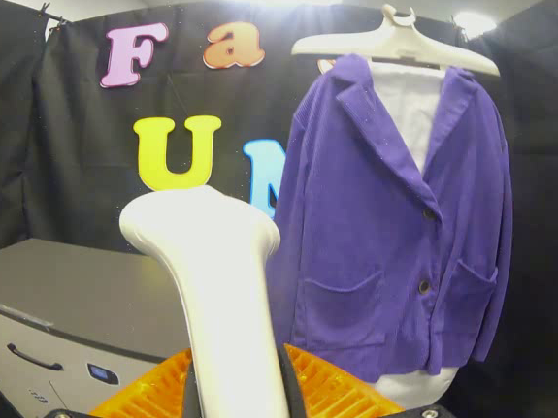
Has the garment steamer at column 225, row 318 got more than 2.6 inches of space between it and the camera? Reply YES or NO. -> YES
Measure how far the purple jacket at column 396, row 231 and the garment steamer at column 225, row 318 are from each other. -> 14.9 inches
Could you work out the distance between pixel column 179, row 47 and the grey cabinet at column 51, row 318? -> 43.0 inches
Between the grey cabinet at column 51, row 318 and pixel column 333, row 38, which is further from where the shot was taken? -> pixel column 333, row 38
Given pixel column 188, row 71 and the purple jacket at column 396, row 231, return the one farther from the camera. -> pixel column 188, row 71
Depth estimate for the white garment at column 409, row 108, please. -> 17.6 inches
